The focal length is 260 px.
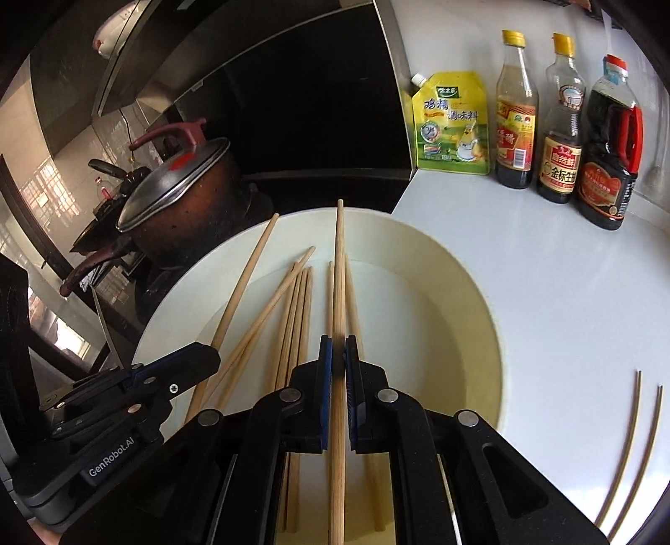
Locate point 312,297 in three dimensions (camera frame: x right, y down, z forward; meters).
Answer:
(-0.023, 0.011, 0.242)

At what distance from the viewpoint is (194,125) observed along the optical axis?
265 millimetres

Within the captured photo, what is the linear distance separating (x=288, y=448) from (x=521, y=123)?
0.404 m

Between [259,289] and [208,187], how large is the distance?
0.430ft

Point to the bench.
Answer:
(565, 294)

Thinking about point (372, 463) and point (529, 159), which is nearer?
point (372, 463)

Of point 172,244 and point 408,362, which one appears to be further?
point 172,244

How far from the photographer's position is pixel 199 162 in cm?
23.4

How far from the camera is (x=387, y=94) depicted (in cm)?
29.2

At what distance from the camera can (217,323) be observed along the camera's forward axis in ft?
0.843

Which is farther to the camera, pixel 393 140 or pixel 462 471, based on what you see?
pixel 393 140

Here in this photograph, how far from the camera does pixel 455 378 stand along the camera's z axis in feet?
0.527

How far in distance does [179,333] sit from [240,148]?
47.9 centimetres

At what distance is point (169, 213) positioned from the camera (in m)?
0.229

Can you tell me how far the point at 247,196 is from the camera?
0.321 m

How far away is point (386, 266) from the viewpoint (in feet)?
0.777

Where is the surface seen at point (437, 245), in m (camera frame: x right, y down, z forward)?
(0.071, -0.029, 0.170)

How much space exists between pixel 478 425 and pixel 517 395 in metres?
0.146
